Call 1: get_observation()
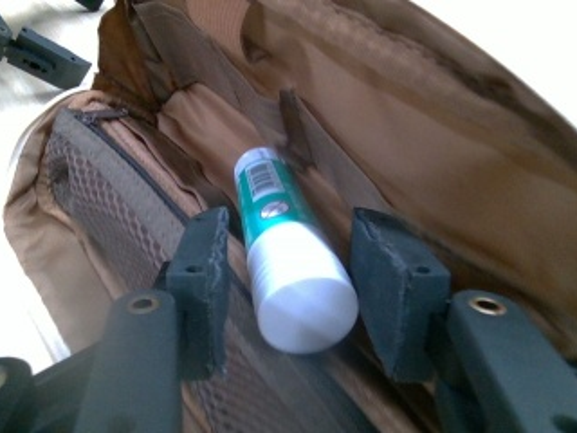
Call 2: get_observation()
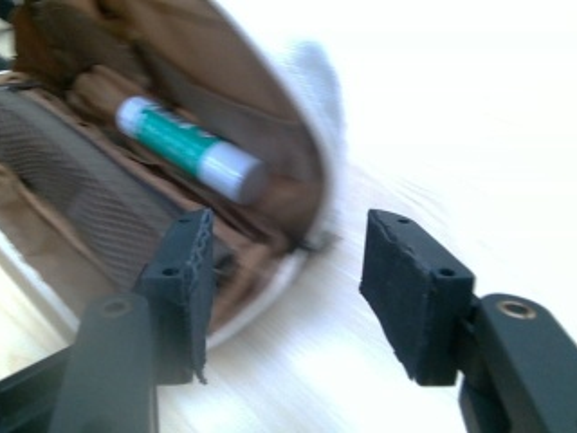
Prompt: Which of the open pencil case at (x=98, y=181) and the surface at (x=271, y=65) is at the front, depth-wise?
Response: surface at (x=271, y=65)

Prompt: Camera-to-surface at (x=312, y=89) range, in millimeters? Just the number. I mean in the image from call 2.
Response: 121

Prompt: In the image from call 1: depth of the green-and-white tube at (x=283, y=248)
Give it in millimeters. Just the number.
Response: 92

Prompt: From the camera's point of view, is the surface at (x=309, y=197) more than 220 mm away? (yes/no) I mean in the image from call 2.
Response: No

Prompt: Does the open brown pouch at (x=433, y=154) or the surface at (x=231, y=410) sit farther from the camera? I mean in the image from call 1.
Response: surface at (x=231, y=410)

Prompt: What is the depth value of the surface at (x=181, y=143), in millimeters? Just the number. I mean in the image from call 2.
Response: 185

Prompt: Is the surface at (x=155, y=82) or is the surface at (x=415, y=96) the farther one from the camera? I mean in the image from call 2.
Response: surface at (x=415, y=96)

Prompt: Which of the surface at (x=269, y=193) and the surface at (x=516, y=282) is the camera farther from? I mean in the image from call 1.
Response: surface at (x=269, y=193)

